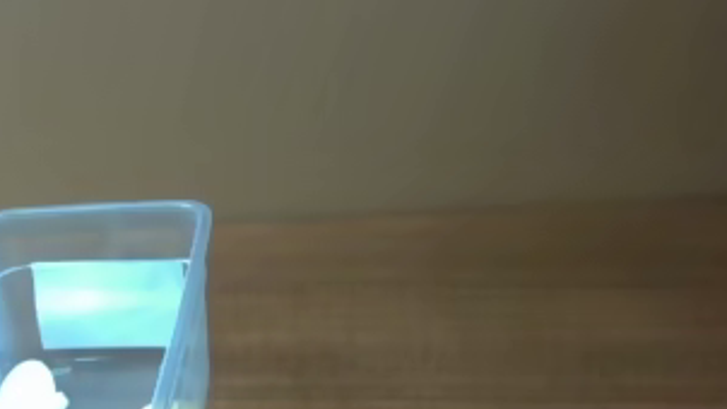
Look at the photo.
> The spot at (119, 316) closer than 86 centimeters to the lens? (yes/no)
Yes
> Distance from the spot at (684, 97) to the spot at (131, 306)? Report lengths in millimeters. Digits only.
436
